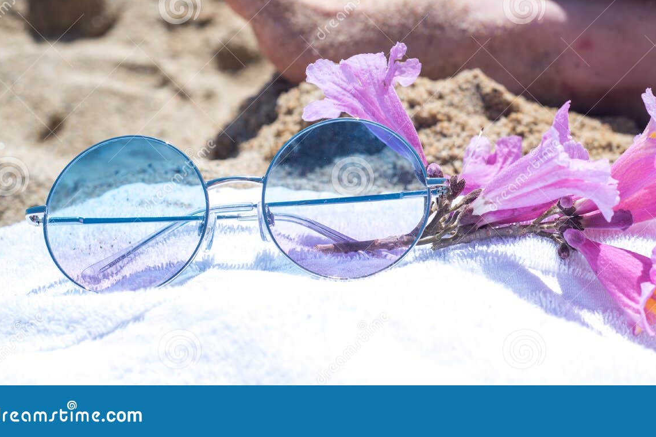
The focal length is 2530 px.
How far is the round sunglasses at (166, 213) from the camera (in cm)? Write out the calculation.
Opposite edges: (26, 213), (445, 189)
Actual size ≈ 13.9 cm
Size in the image = sqrt((445 - 26)^2 + (213 - 189)^2) = 420 px
Distance from the camera = focal length * actual size / size in the image = 2530 * 13.9 / 420 = 83.7 cm
